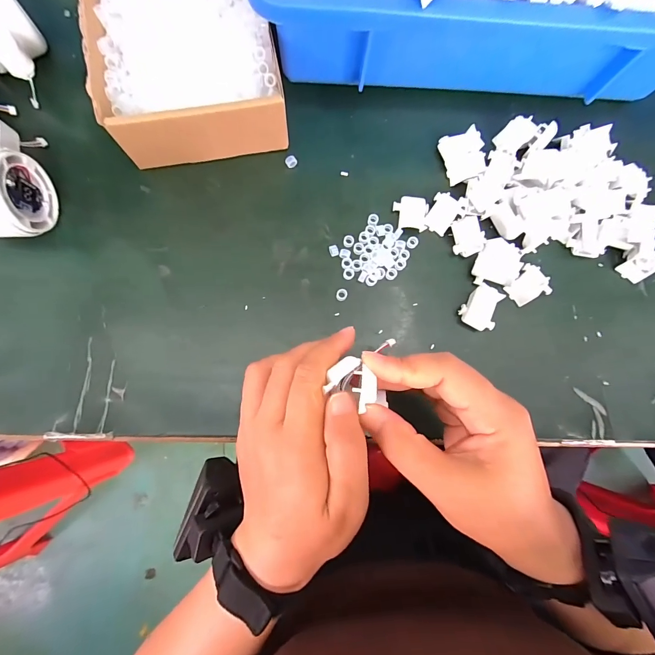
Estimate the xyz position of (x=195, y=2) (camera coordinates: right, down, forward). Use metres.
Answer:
(-0.108, -0.266, 0.277)

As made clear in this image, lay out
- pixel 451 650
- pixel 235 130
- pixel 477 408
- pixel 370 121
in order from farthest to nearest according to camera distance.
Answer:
pixel 370 121
pixel 235 130
pixel 451 650
pixel 477 408

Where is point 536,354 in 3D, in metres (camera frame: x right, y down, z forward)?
(0.174, 0.022, 0.279)

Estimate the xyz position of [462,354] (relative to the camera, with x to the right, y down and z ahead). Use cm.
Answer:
(11.0, 2.2, 27.4)

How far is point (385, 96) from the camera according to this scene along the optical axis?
31.3 cm

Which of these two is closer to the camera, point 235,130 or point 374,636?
point 374,636

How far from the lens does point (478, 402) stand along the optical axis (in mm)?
172

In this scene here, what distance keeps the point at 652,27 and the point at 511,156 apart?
0.374ft

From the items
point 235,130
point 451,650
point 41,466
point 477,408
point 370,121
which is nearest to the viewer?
point 477,408

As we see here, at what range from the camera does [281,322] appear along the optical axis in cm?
27.2

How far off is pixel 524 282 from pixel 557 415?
0.110 metres

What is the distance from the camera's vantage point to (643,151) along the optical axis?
0.303 metres

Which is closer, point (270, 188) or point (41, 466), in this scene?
point (270, 188)

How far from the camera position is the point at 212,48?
0.909 ft

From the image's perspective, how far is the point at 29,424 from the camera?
0.793 ft

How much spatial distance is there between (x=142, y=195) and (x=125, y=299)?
90 mm

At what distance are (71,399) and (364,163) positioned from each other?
0.302 m

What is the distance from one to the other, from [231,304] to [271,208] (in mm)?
89

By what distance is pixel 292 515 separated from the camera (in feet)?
0.578

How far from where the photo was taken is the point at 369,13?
0.239 m

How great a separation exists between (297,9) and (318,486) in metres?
0.309

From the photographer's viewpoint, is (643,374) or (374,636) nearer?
(374,636)

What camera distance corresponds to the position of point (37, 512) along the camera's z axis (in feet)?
3.126
